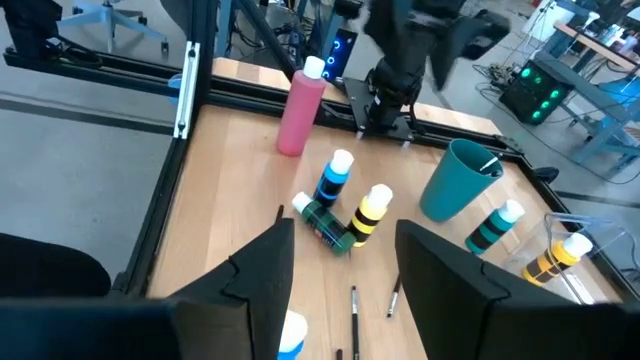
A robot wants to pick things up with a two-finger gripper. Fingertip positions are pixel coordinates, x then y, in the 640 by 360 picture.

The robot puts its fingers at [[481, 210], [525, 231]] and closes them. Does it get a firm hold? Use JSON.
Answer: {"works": false, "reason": "blocked"}

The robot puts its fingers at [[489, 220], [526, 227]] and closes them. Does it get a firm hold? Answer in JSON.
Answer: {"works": false, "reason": "blocked"}

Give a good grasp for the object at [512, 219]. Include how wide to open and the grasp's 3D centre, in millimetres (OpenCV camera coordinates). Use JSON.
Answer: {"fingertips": [[486, 207], [517, 233]], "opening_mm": 54, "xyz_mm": [270, 63, 478]}

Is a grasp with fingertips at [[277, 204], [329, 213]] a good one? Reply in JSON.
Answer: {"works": false, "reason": "blocked"}

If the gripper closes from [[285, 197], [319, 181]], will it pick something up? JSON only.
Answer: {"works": false, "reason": "misses"}

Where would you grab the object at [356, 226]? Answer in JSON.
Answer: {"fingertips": [[354, 201], [390, 215]]}

